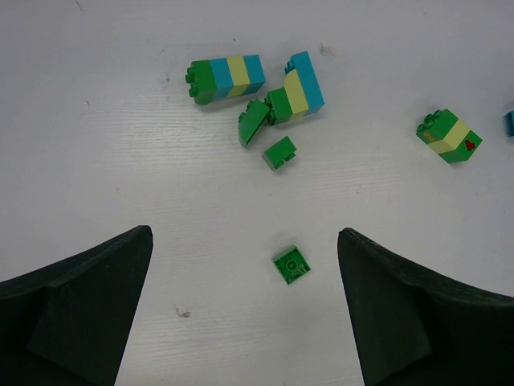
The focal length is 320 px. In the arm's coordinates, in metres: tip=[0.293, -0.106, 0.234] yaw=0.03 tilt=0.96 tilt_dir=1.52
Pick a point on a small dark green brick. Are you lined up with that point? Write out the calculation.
Small dark green brick: at (290, 261)
Spot straight below the gripper: (228, 225)
Offset right in the picture ≈ 0.070 m
Offset up in the picture ≈ -0.041 m
Picture right, in the arm's axes = (cos(yaw), sin(yaw)) = (cos(0.03), sin(0.03)) = (1.000, 0.030)
Picture up, in the arm's axes = (-sin(yaw), cos(yaw)) = (-0.030, 1.000)
Move = offset right × picture right + offset up × picture up = 0.070 × (1.000, 0.030) + (-0.041) × (-0.030, 1.000) = (0.071, -0.039) m
Target = tip + move = (0.293, -0.106) + (0.071, -0.039) = (0.364, -0.145) m
Length of the move = √(0.071² + (-0.039)²) = 0.081 m
Lined up (within 0.02 m)? 0.081 ≥ 0.02, so no
